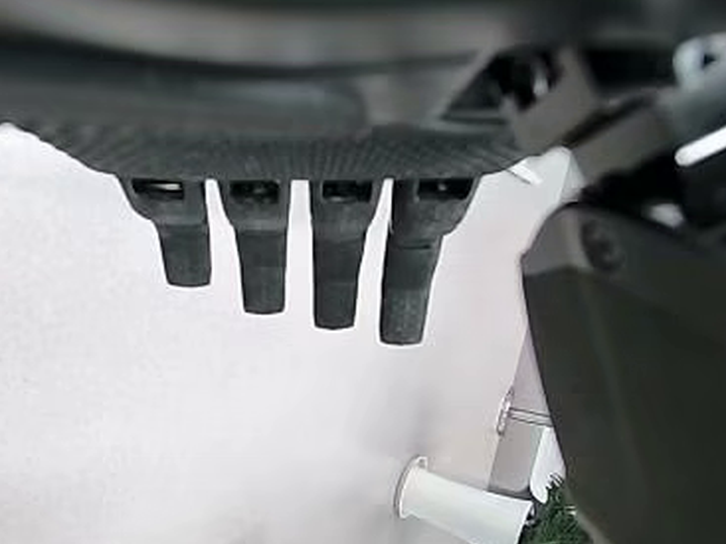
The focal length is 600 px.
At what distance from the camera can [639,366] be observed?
0.07 meters

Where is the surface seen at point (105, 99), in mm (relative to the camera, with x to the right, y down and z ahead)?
(-25, -16, 58)

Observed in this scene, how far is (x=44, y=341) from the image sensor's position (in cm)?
78.2

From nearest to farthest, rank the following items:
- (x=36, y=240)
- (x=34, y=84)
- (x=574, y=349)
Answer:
(x=34, y=84), (x=574, y=349), (x=36, y=240)

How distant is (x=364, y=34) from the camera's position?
0.05 m

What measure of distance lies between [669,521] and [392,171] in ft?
0.19

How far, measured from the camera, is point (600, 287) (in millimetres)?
74

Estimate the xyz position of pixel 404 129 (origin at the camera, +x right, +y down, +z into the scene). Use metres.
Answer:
(0.004, -0.015, 0.071)

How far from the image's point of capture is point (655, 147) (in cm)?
6.5

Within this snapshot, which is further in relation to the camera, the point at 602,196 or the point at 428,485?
the point at 428,485

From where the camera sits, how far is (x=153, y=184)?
109 millimetres

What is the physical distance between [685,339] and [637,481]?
0.02 meters

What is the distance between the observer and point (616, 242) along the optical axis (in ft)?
0.23

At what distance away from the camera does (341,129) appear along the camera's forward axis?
6.6cm

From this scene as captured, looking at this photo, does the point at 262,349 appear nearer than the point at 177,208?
No

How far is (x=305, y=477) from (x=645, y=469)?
1.55 meters

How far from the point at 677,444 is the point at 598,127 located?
0.04 metres

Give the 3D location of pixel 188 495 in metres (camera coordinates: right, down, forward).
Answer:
(-0.349, 0.447, 1.121)

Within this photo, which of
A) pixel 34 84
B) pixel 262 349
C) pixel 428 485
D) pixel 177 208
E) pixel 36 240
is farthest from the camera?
pixel 428 485

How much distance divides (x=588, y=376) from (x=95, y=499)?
3.344 ft

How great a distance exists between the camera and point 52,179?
767mm

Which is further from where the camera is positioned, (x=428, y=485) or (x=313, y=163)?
(x=428, y=485)

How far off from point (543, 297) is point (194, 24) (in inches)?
2.12
